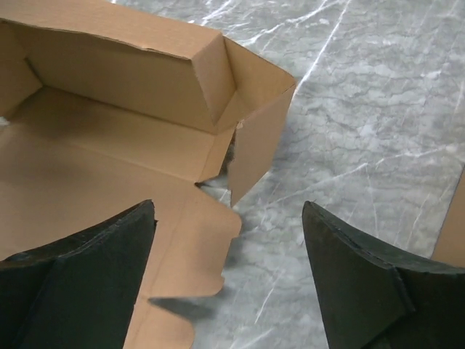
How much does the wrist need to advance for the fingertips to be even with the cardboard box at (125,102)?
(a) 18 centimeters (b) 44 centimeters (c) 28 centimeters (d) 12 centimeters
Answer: (d) 12 centimeters
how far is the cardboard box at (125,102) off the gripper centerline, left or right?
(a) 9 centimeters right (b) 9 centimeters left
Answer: (b) 9 centimeters left
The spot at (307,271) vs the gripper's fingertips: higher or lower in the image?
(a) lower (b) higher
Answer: (a) lower
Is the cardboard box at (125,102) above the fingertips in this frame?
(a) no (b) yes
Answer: (b) yes
